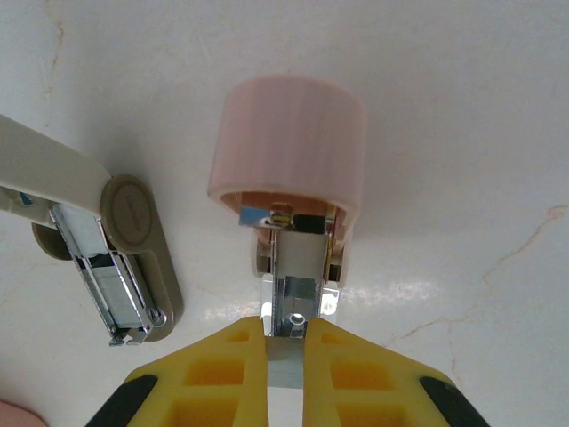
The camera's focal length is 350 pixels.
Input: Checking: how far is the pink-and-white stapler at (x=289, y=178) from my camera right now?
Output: Approximately 6.6 centimetres.
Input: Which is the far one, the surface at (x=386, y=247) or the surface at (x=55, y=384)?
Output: That would be the surface at (x=55, y=384).
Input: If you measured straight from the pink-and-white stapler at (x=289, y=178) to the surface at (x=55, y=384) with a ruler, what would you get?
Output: Close to 17.0 centimetres.
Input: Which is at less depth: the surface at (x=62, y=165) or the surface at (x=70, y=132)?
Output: The surface at (x=62, y=165), by the look of it.
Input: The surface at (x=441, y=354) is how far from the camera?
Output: Approximately 12.6 centimetres.
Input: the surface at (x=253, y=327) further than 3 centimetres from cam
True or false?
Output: True
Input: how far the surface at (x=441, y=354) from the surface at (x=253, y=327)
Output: Close to 8.1 centimetres.
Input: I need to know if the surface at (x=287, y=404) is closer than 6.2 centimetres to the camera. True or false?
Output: False
